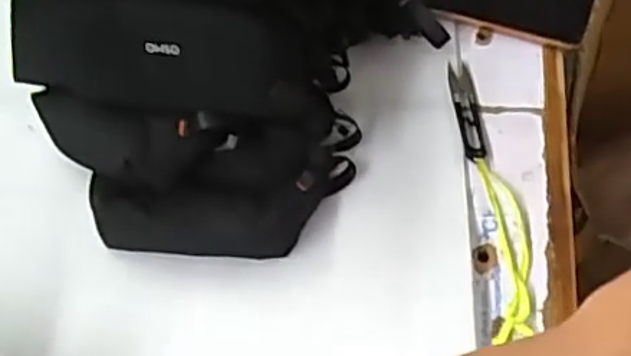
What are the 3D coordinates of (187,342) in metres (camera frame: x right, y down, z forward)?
(-0.097, 0.125, 0.621)

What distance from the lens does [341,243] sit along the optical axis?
0.65m

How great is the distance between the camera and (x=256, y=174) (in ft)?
2.10

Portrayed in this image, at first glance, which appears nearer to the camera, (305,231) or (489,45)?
(305,231)

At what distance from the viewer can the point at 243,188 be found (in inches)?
25.34

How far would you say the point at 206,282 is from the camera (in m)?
0.64

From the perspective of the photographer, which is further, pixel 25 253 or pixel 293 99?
pixel 25 253

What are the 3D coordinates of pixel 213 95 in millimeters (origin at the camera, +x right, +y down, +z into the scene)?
(-77, -62, 611)

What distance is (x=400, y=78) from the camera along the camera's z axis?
70.8cm

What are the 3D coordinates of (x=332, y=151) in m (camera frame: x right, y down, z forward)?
(0.015, -0.023, 0.687)

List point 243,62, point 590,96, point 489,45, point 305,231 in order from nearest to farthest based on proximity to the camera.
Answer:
1. point 243,62
2. point 305,231
3. point 489,45
4. point 590,96

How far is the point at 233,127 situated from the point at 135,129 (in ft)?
0.24

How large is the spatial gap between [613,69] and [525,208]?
668 mm

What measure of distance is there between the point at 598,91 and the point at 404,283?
75.1 cm

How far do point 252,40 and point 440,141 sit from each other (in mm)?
193

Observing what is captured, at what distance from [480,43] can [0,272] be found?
1.498 feet

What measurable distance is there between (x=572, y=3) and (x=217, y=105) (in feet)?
1.17

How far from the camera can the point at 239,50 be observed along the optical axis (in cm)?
58.3

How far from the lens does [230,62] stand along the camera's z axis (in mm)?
590

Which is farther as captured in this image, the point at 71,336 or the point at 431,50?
the point at 431,50

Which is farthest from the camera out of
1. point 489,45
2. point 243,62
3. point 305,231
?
point 489,45

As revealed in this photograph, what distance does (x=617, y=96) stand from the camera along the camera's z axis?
4.090 ft

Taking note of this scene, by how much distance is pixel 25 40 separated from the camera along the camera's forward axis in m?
0.68
